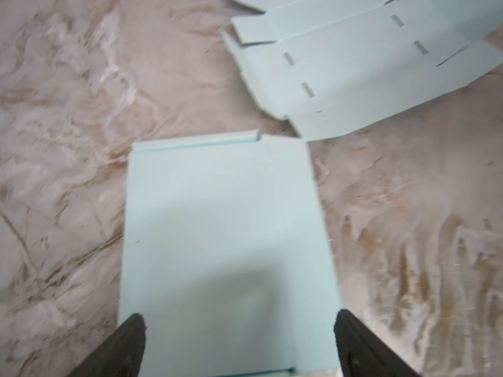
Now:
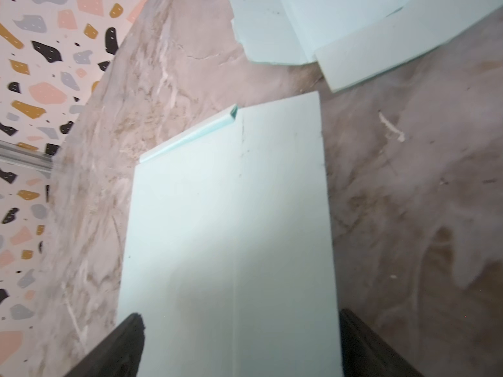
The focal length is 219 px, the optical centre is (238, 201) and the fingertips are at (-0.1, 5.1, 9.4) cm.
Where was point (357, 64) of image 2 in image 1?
[315, 131]
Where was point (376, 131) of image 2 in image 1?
[315, 167]
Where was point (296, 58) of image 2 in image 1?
[275, 113]
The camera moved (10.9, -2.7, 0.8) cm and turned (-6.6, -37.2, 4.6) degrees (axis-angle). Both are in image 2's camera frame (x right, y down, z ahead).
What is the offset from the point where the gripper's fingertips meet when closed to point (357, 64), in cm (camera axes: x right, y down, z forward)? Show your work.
Match in image 1: (315, 131)
Lens distortion: small
With the camera's turn undone = (315, 131) rotated by (6.6, 37.2, -4.6) degrees = (573, 17)
Shift in x = 573 - 357 = 216 px
Pixels from centre = 573 - 238 = 335 px
Depth = (focal length * move right - pixels from centre * move ahead) / shift = (219 * 10.9 - 335 * 0.8) / 216 = (2387.1 - 268) / 216 = 2119.1 / 216 = 9.8 cm
Right of the camera ≈ 5.3 cm
Down from the camera ≈ -5.8 cm
Offset = (right, down, depth) - fingertips = (5.3, -5.8, 9.8) - (-0.1, 5.1, 9.4) = (5.4, -10.9, 0.4) cm
If I closed now, would that point be between the fingertips? no
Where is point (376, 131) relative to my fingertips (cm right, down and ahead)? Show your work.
Match in image 1: (315, 167)
Lens distortion: small
With the camera's turn undone = (315, 167) rotated by (6.6, 37.2, -4.6) degrees = (572, 85)
Shift in x = 572 - 376 = 196 px
Pixels from centre = 572 - 238 = 334 px
Depth = (focal length * move right - pixels from centre * move ahead) / shift = (219 * 10.9 - 334 * 0.8) / 196 = (2387.1 - 267.2) / 196 = 2119.9 / 196 = 10.8 cm
Right of the camera ≈ 6.8 cm
Down from the camera ≈ -3.3 cm
Offset = (right, down, depth) - fingertips = (6.8, -3.3, 10.8) - (-0.1, 5.1, 9.4) = (6.9, -8.4, 1.4) cm
If I closed now, would that point be between the fingertips? no
